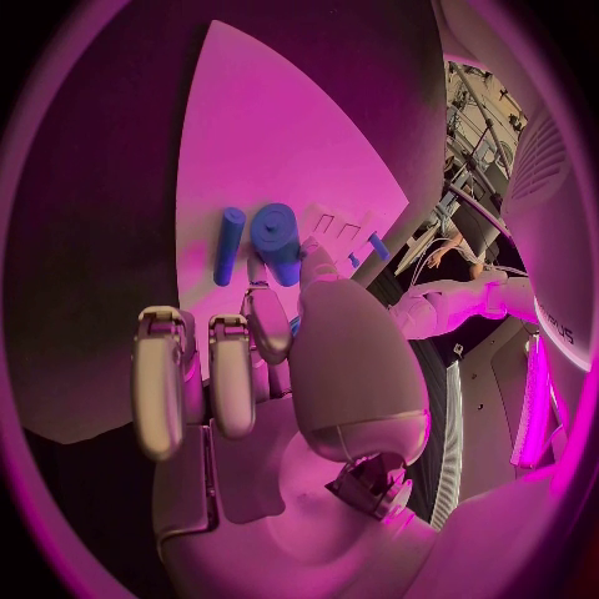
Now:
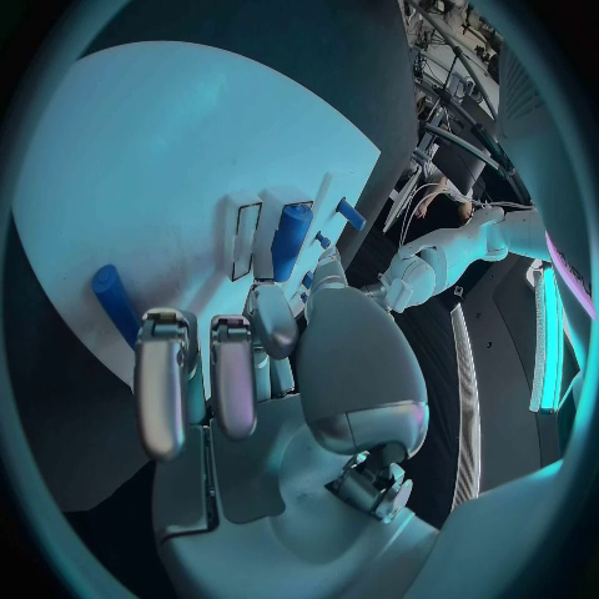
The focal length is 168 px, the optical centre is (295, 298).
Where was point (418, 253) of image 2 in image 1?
[425, 295]
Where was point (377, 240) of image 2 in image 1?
[388, 281]
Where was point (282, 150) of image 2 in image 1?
[350, 186]
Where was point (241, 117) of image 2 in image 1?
[338, 157]
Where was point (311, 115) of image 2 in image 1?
[372, 167]
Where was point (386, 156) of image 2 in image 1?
[412, 206]
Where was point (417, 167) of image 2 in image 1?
[436, 221]
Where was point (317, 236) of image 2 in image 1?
[350, 256]
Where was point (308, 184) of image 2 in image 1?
[357, 214]
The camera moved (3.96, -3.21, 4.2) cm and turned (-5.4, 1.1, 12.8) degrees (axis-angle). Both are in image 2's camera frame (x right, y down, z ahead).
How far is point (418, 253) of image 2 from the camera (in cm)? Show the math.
Same point in image 1: (425, 295)
Lens distortion: too large to triangulate
Estimated depth: about 32.2 cm
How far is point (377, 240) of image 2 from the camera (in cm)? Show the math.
Same point in image 1: (388, 281)
Lens distortion: too large to triangulate
Estimated depth: about 208.1 cm
